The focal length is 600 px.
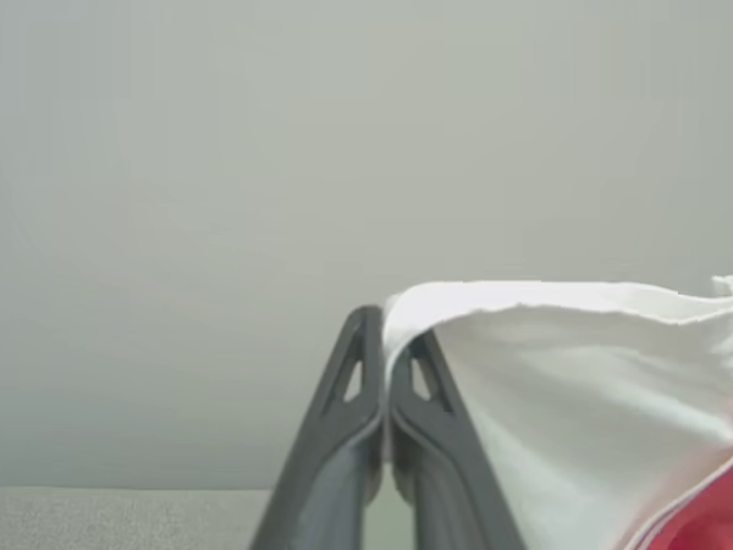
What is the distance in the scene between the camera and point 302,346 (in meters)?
0.685

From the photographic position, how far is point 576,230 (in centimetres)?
66.2

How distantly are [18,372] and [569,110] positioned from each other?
65.9cm

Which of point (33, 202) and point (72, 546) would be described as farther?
point (33, 202)

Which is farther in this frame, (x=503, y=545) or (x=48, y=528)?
(x=48, y=528)

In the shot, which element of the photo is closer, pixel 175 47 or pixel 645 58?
pixel 175 47

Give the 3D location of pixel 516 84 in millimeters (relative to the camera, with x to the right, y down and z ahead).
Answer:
(146, -187, 588)

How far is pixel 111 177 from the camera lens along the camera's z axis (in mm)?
583

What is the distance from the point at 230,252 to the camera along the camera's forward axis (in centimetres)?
62.8

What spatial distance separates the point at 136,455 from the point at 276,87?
473 millimetres

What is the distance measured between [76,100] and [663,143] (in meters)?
0.588

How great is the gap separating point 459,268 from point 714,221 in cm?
29.7

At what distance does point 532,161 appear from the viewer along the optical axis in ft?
2.043

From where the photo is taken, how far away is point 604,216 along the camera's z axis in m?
0.659

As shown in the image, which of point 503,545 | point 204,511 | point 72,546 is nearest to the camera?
point 503,545

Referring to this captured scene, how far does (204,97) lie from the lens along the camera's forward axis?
0.561m

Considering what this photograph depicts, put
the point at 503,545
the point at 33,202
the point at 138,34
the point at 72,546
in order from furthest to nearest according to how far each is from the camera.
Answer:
the point at 33,202 > the point at 138,34 > the point at 72,546 > the point at 503,545

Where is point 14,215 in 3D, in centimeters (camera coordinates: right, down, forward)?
(-35.2, -6.0, 58.9)

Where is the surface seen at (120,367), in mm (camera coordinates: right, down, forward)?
(-280, 104, 671)

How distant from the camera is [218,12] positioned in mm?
531

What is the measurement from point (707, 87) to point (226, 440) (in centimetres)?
66.5

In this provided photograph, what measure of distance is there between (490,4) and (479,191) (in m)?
0.179

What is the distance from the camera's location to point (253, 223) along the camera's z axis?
0.618 metres
